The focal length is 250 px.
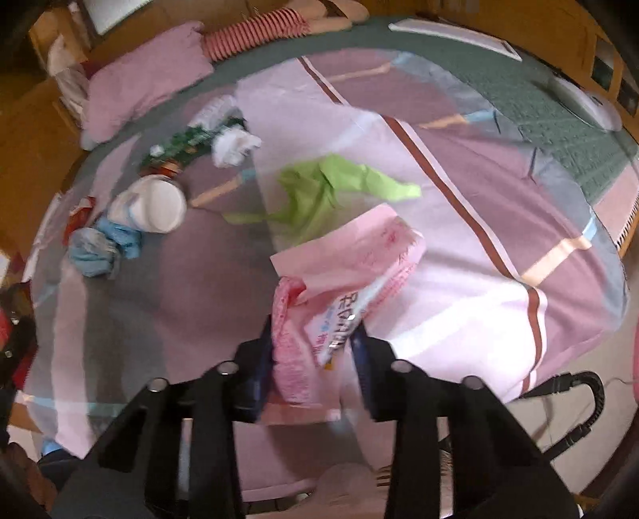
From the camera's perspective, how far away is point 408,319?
0.468 feet

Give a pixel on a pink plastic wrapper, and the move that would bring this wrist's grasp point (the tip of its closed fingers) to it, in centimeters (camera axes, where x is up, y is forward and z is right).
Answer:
(348,280), offset (2.7, -2.0, 1.3)

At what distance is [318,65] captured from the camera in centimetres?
37.2

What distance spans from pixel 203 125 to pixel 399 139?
8.52 inches

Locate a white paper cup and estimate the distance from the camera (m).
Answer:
(160, 207), 0.201 m

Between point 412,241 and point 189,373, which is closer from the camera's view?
point 412,241

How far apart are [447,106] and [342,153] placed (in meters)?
0.174

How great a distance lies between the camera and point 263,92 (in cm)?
34.0

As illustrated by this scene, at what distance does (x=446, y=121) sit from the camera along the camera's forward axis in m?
0.226

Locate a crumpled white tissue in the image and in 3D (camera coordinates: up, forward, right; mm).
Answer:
[233, 146], at (116, 224, -85)

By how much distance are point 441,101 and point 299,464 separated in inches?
16.15

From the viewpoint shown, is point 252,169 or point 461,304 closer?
point 461,304

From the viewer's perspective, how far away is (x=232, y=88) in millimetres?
405

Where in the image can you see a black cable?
[598, 401]

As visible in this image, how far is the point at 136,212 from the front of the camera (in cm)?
18.8

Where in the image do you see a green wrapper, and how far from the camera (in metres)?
(324, 192), 0.171 metres

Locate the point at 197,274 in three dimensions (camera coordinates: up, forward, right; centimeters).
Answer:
(-1.3, 18.9, -10.0)

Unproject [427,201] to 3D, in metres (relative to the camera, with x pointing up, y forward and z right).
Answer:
(0.047, 0.181, 0.090)

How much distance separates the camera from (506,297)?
12.9cm

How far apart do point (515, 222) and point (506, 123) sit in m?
0.179

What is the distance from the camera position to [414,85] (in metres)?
0.277
